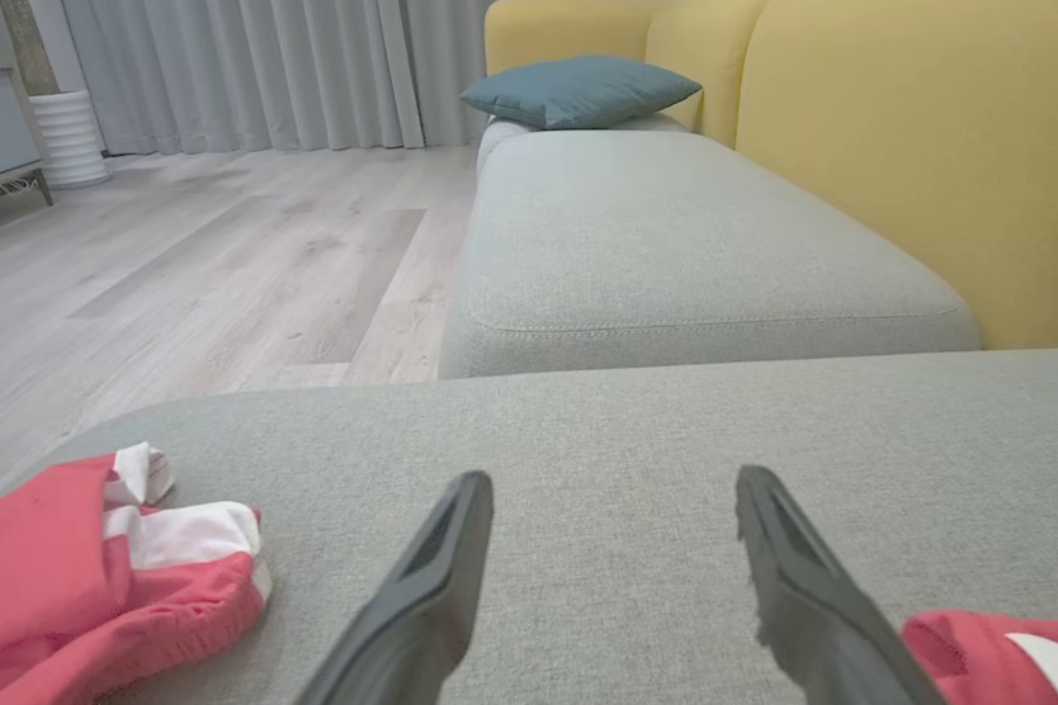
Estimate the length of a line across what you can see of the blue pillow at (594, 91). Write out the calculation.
Physical span ~ 65.2 cm
Endpoints: (461, 98), (699, 86)
Span in pixels = sqrt((699 - 461)**2 + (98 - 86)**2) = 238 px
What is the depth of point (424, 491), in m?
0.302
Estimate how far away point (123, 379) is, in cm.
116.5
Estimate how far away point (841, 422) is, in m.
0.352
